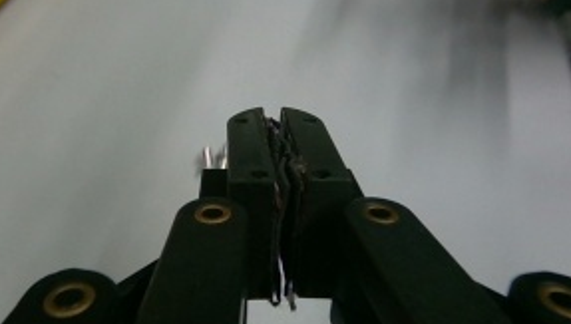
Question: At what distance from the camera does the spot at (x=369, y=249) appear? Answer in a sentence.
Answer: Looking through the camera, the spot at (x=369, y=249) is about 69mm away.

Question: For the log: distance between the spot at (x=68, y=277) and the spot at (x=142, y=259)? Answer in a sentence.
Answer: The vector from the spot at (x=68, y=277) to the spot at (x=142, y=259) has a length of 134mm.

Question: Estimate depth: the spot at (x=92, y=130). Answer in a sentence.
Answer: The spot at (x=92, y=130) is at a depth of 211mm.

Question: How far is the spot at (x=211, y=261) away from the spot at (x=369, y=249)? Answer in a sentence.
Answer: The vector from the spot at (x=211, y=261) to the spot at (x=369, y=249) has a length of 24mm.

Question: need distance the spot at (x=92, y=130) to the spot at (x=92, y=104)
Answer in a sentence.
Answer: The actual distance between the spot at (x=92, y=130) and the spot at (x=92, y=104) is close to 17mm.

